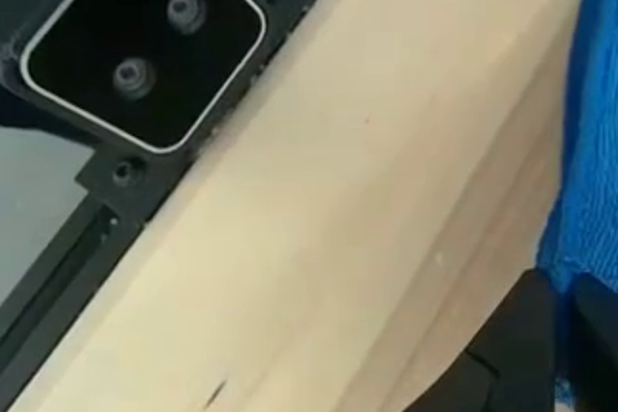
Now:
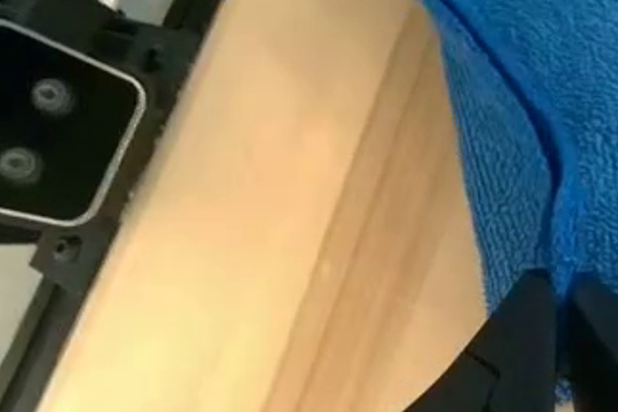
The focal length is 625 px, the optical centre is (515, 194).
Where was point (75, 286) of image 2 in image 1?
[132, 215]
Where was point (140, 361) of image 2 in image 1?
[201, 314]
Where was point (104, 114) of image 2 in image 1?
[217, 39]
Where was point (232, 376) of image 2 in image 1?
[312, 353]
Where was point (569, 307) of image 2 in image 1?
on the gripper
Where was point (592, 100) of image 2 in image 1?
out of view
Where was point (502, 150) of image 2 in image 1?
out of view
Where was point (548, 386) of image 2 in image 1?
on the gripper
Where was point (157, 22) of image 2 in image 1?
out of view
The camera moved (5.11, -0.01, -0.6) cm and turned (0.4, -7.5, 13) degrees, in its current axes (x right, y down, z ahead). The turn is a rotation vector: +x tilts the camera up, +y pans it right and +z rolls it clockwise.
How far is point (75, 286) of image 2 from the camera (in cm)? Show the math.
In image 1: (132, 215)
Lens distortion: small
Corrected for the turn = (132, 215) rotated by (-0.4, 7.5, -13) degrees = (250, 289)
Shift in x = 250 - 75 = 175 px
Pixels from centre = 250 - 515 = -265 px
Depth = (focal length * move right - pixels from centre * move ahead) / shift = (625 * 5.11 - (-265) * (-0.6)) / 175 = (3193.75 - 159) / 175 = 3034.75 / 175 = 17.3 cm
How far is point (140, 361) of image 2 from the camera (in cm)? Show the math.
In image 1: (201, 314)
Lens distortion: small
Corrected for the turn = (201, 314) rotated by (-0.4, 7.5, -13) degrees = (330, 368)
Shift in x = 330 - 140 = 190 px
Pixels from centre = 330 - 515 = -185 px
Depth = (focal length * move right - pixels from centre * move ahead) / shift = (625 * 5.11 - (-185) * (-0.6)) / 190 = (3193.75 - 111) / 190 = 3082.75 / 190 = 16.2 cm
